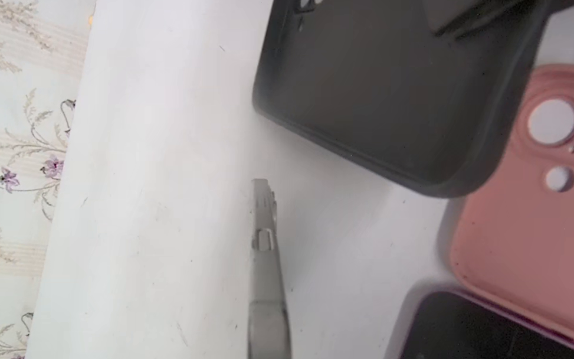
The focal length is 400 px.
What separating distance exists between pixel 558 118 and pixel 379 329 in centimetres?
10.1

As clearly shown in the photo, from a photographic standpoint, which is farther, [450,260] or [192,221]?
[192,221]

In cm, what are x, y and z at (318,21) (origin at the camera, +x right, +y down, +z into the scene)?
(1.4, -6.5, 18.9)

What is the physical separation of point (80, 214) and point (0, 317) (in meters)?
0.172

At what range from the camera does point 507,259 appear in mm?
145

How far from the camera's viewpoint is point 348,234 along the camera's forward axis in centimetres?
18.7

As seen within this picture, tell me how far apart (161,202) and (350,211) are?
154 mm

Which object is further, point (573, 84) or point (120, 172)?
point (120, 172)

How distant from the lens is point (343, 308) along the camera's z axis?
186 millimetres

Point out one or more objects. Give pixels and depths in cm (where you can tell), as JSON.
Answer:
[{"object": "white worktop", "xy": [152, 185], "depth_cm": 29.3}, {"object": "slim silver-edged phone", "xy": [267, 319]}]

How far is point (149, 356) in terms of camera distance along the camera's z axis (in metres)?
0.283

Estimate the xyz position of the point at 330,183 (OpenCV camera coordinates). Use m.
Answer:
(0.021, 0.003, 0.196)

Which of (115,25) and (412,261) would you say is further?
(115,25)

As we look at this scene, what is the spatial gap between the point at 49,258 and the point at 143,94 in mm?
220

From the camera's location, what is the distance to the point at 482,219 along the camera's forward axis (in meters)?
0.152

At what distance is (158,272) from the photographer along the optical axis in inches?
11.06

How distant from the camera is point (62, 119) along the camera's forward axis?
1.303 feet

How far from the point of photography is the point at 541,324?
135 millimetres
